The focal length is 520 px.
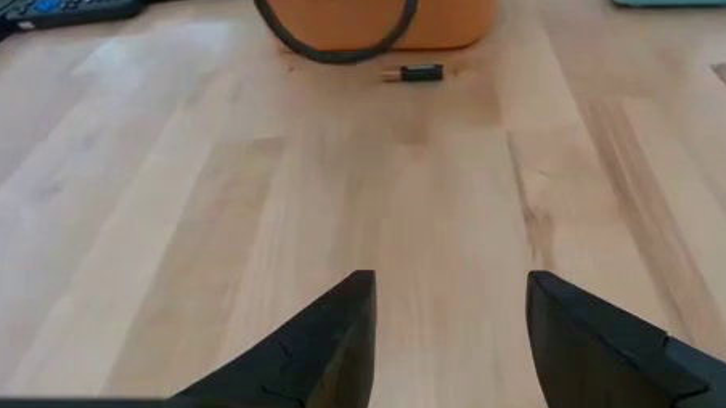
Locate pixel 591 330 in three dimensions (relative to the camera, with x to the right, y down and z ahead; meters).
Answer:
(0.034, 0.019, 0.074)

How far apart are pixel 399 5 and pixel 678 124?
210 millimetres

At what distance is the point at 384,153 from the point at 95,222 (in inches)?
7.01

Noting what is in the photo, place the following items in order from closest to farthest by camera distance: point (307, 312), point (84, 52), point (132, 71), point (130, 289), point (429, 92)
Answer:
point (307, 312) < point (130, 289) < point (429, 92) < point (132, 71) < point (84, 52)

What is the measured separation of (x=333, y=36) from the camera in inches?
16.44

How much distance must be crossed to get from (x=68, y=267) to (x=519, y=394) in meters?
0.25

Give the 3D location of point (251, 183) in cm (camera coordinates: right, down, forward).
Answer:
(-6.8, -1.2, 32.7)

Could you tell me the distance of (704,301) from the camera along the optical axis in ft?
0.69

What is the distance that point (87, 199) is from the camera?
1.128 feet

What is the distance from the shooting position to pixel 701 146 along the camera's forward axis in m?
0.28

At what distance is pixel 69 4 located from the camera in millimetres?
589

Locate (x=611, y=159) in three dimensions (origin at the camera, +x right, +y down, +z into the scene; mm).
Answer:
(142, -25, 285)

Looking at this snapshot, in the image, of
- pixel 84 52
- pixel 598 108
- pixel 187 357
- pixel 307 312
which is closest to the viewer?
pixel 307 312

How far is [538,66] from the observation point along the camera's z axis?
1.220 ft

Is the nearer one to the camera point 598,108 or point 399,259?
point 399,259

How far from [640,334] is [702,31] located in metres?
0.40

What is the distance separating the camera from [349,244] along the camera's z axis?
27.3cm

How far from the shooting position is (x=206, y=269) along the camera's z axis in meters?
0.28

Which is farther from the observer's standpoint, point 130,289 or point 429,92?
point 429,92

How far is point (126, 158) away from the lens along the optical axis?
374 mm

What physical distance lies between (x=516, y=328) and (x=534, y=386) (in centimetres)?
2.7

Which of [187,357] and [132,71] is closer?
[187,357]

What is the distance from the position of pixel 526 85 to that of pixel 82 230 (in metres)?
0.30
